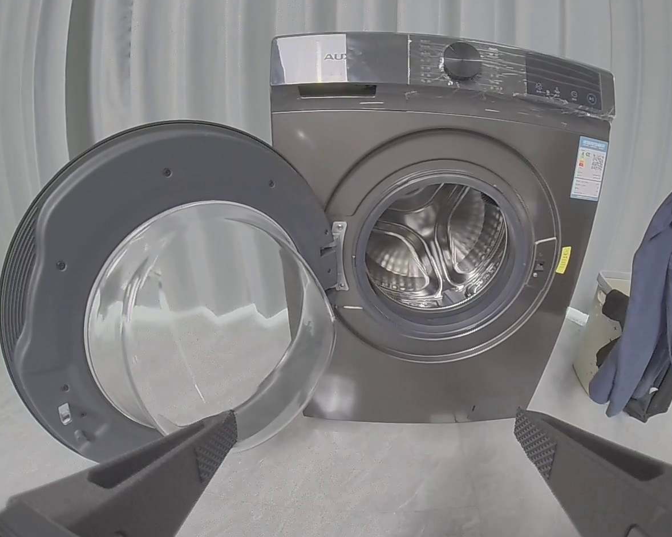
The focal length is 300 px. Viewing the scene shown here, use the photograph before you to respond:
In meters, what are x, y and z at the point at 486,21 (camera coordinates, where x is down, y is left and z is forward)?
(-0.789, -0.453, 0.686)

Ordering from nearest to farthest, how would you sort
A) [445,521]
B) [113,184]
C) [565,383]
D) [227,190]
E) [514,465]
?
[113,184]
[227,190]
[445,521]
[514,465]
[565,383]

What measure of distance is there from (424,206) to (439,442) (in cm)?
61.7

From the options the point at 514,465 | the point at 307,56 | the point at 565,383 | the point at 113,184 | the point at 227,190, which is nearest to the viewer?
the point at 113,184

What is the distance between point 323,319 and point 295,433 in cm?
48.5

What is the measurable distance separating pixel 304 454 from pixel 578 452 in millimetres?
728

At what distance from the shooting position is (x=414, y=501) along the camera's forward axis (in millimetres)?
516

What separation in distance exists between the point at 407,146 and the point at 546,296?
1.330 ft

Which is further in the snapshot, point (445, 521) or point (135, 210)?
point (445, 521)

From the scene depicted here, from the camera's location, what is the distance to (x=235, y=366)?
15.17 inches

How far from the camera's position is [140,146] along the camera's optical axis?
0.236 metres

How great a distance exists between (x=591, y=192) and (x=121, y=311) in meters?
0.709

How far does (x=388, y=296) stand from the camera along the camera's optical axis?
63.5 centimetres

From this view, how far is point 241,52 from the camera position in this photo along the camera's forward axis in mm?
824

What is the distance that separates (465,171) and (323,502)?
2.337 feet

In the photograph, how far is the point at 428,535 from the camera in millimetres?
443

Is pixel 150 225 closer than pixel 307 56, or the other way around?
pixel 150 225

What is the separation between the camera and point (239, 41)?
2.654ft

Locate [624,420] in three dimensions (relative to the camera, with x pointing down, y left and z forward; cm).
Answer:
(46.3, -84.4, 56.6)

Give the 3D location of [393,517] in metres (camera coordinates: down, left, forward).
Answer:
(0.517, -0.106, 0.491)

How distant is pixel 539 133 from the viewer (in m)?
0.388

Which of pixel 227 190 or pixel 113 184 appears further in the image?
pixel 227 190

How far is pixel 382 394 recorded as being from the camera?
655 millimetres
